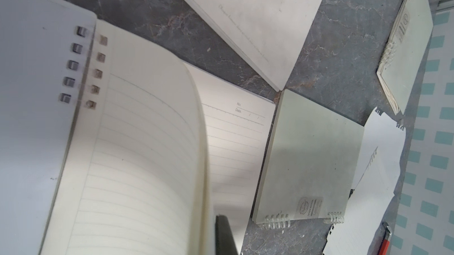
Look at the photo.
> Which sideways direction, right or left, would bring the gripper nearer to the lined page at pixel (114, 247) as the camera sees it?
left
> Scanning the image like a line of English text, which would you come to first, the lined page at pixel (114, 247) or the thin white page at pixel (239, 113)?
the lined page
> For a loop over y counting up from 0 in top-left-origin pixel coordinates, which is reached first, the thin white page at pixel (239, 113) or the lined page at pixel (114, 247)?
the thin white page
